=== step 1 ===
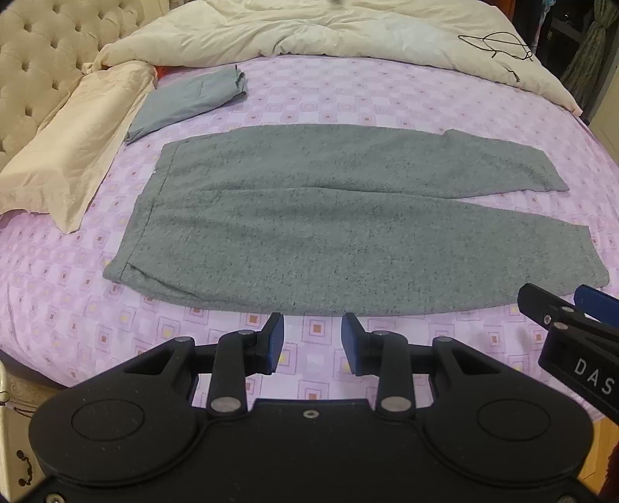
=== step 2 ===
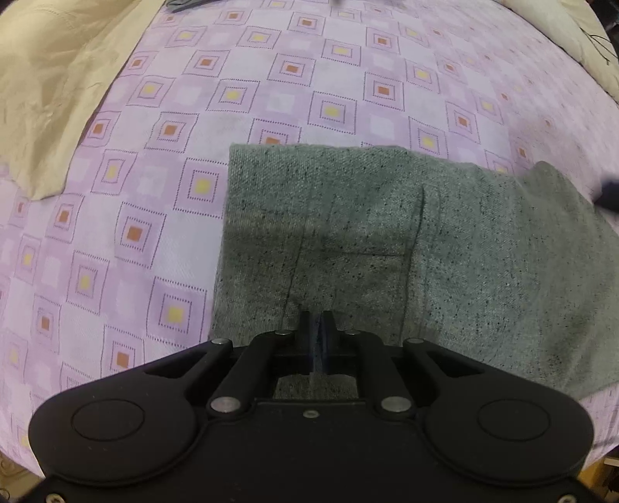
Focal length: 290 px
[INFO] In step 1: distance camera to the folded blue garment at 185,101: 0.556 m
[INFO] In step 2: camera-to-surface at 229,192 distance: 0.155 m
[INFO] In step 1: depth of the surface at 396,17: 0.703 m
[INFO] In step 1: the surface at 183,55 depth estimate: 0.640 m
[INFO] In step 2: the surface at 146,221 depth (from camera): 0.164 m
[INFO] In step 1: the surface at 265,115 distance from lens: 0.533 m
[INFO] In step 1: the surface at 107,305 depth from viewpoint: 0.343 m
